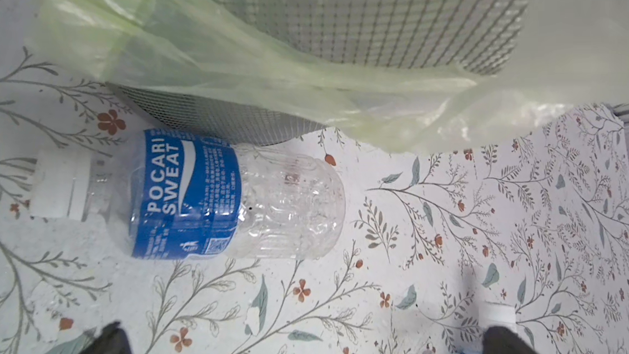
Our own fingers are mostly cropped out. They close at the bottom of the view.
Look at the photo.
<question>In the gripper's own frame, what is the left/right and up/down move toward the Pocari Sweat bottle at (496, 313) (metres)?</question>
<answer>0.154 m to the right, then 0.184 m down</answer>
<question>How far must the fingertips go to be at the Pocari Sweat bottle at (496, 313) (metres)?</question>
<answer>Approx. 0.287 m</answer>
